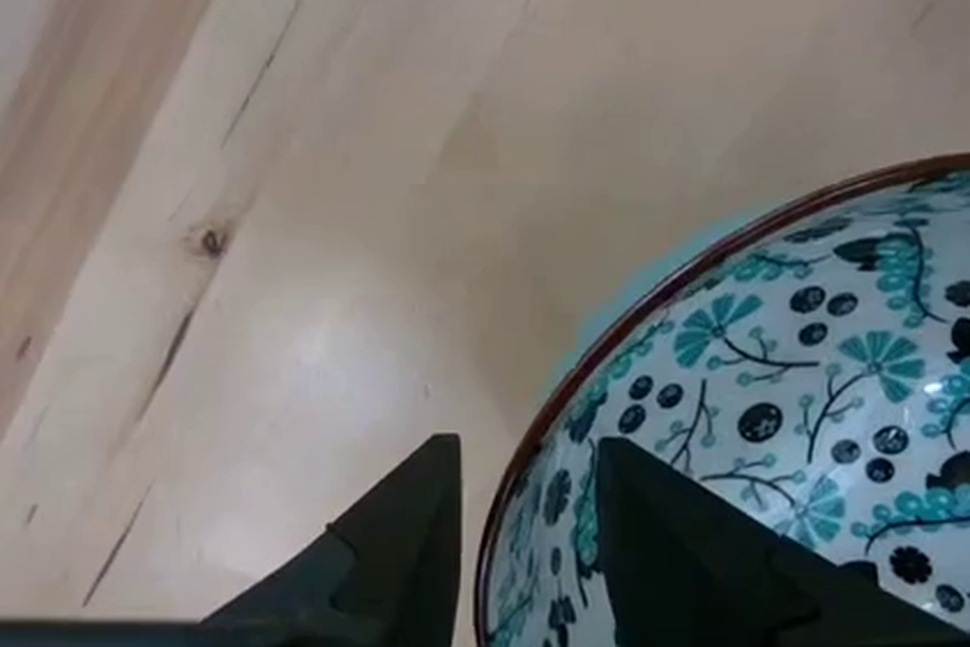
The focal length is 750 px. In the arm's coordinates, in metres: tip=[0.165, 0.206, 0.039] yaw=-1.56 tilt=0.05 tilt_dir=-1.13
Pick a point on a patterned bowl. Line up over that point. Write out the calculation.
Patterned bowl: at (885, 410)
Going straight down, the gripper lands at: (516, 377)
Gap right in the picture ≈ 0.072 m
Gap up in the picture ≈ -0.005 m
Picture right, in the arm's axes = (cos(yaw), sin(yaw)) = (cos(-1.56), sin(-1.56)) = (0.011, -1.000)
Picture up, in the arm's axes = (-sin(yaw), cos(yaw)) = (1.000, 0.011)
Move = gap right × picture right + gap up × picture up = 0.072 × (0.011, -1.000) + (-0.005) × (1.000, 0.011) = (-0.004, -0.072) m
Target = tip + move = (0.165, 0.206) + (-0.004, -0.072) = (0.161, 0.134) m
Distance to move = √((-0.004)² + (-0.072)²) = 0.072 m
Lined up before moving (within 0.02 m)? 0.072 ≥ 0.02, so no
